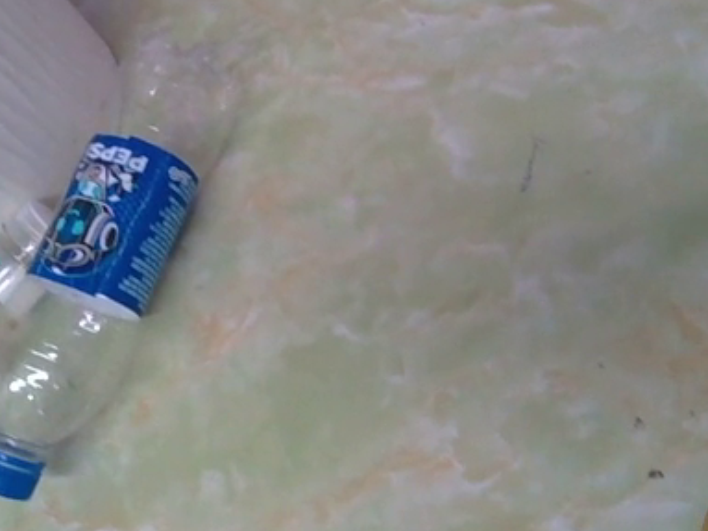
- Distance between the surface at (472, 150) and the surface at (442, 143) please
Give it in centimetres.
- The distance is about 1.5 centimetres.
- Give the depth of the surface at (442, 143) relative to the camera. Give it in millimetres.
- 336 millimetres or so.
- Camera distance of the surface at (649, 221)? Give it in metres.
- Somewhere near 0.284 metres.
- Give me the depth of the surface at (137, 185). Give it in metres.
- It's 0.337 metres away.
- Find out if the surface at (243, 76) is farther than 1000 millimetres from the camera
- No.
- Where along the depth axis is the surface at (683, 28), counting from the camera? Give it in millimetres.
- I'd estimate 311 millimetres.
